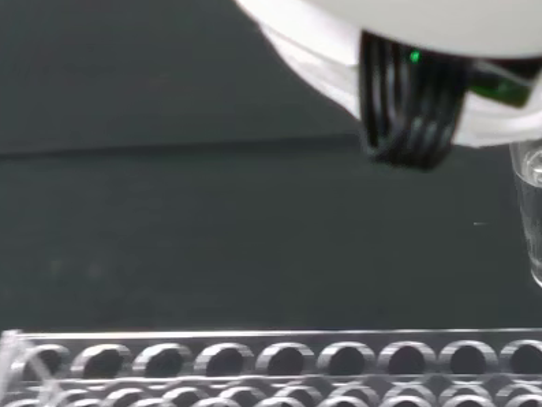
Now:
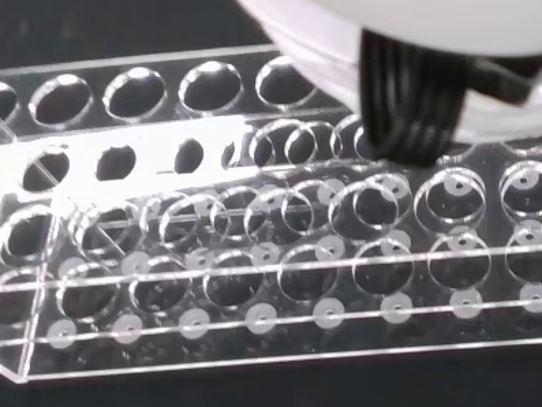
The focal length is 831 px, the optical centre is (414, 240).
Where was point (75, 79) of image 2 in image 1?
[115, 347]
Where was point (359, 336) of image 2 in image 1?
out of view
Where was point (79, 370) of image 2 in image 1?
out of view
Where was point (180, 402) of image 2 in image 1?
out of view
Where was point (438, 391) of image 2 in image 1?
out of view
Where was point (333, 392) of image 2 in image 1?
out of view
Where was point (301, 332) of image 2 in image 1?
out of view
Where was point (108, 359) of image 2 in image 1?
out of view
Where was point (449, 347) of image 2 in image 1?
out of view
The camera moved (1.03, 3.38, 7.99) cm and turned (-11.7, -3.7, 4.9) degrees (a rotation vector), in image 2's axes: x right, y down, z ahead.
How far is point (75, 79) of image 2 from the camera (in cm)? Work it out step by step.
In image 1: (115, 347)
Lens distortion: small
Corrected for the turn = (115, 347) rotated by (11.7, 3.7, -4.9) degrees = (179, 198)
Disparity in y = 198 - 79 = 119 px
Pixels from centre = 198 - 240 = -42 px
Depth = (focal length * move down - pixels from centre * move ahead) / disparity = (831 * 3.38 - (-42) * 7.99) / 119 = (2808.78 - (-335.58)) / 119 = 3144.36 / 119 = 26.4 cm
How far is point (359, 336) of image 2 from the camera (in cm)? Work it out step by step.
In image 1: out of view, so can't triangulate
Depth by eye ~ 28.5 cm
